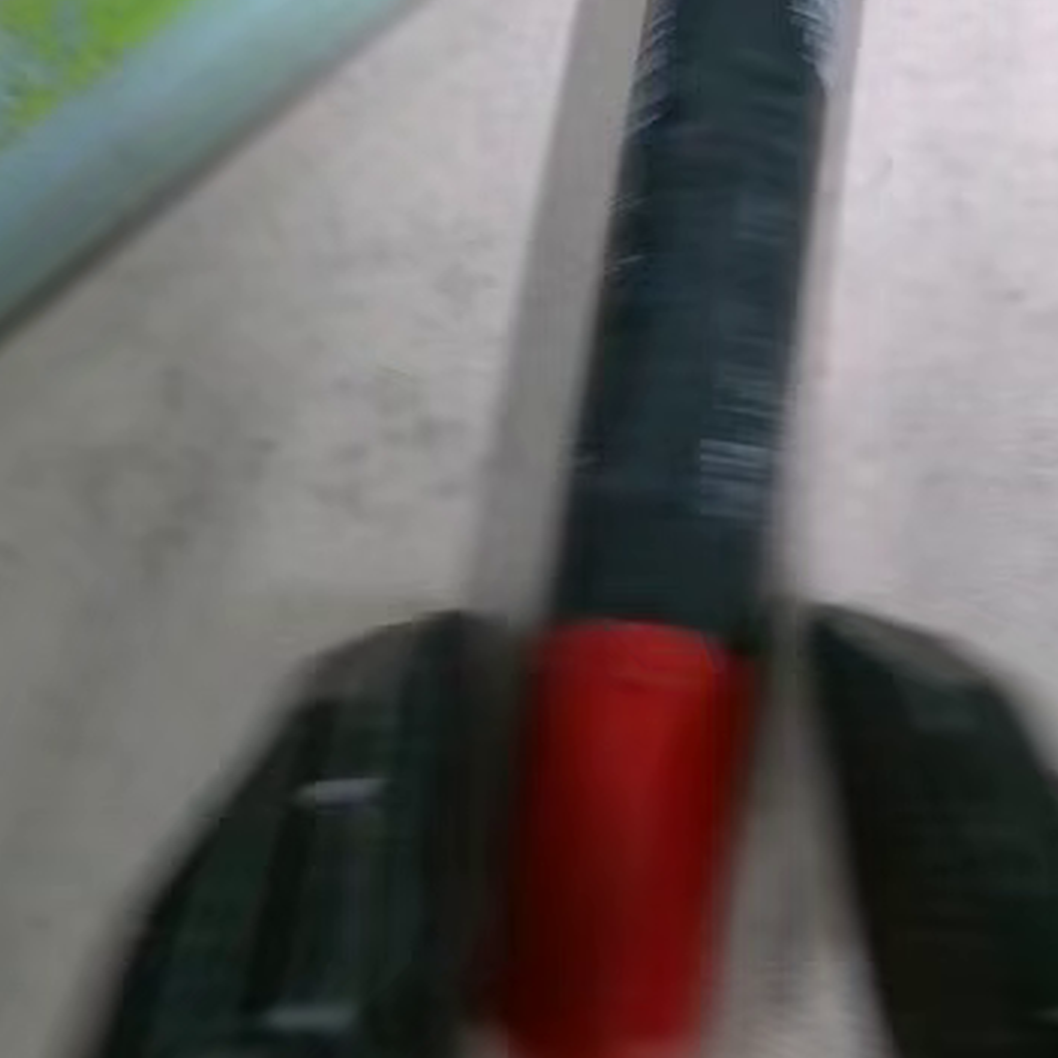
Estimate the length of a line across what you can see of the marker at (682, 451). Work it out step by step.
Actual size ≈ 1.7 cm
Edge pixels: (578, 437), (777, 465)
Apparent size = sqrt((777 - 578)^2 + (465 - 437)^2) = 201 px
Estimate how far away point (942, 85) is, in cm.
11.9
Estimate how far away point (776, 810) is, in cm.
9.0
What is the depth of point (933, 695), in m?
0.079
